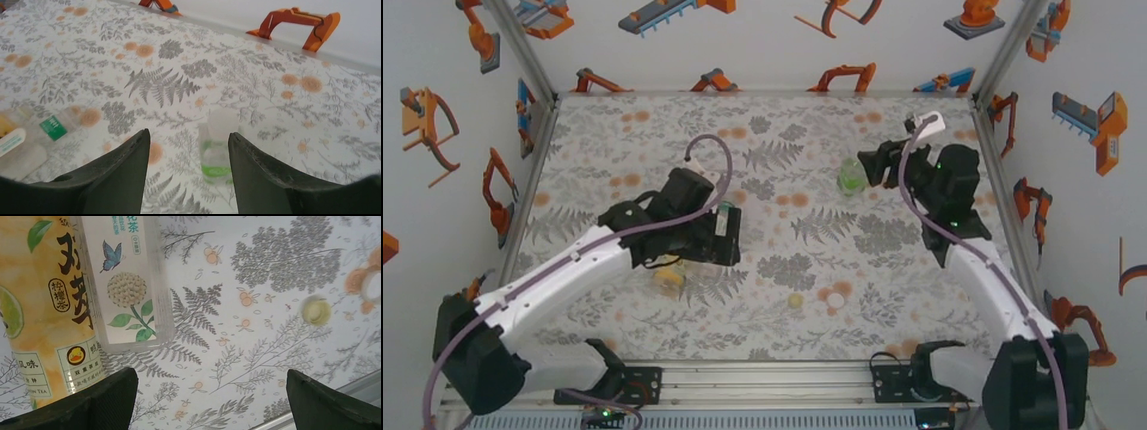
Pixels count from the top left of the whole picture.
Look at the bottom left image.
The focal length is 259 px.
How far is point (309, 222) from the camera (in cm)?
27.3
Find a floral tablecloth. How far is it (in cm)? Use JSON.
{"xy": [263, 222], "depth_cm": 26.1}
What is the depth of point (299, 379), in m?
0.128
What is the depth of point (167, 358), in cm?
27.9
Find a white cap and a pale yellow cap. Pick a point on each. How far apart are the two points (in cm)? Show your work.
White cap: pixel (375, 284), depth ≈ 30.6 cm
Pale yellow cap: pixel (316, 309), depth ≈ 30.3 cm
Gap in the image plane ≈ 8.0 cm
Depth gap = 30.6 - 30.3 = 0.3 cm
Straight-line distance = √(gap in the image plane² + depth gap²) = √(8.0² + 0.3²) = 8.0 cm
